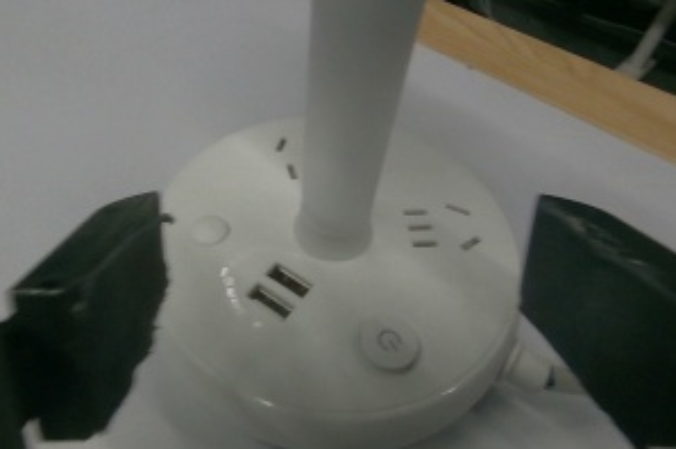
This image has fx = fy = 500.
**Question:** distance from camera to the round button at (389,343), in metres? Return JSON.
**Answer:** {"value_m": 0.128}

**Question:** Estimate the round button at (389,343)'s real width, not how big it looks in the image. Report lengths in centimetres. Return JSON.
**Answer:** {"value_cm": 1.5}

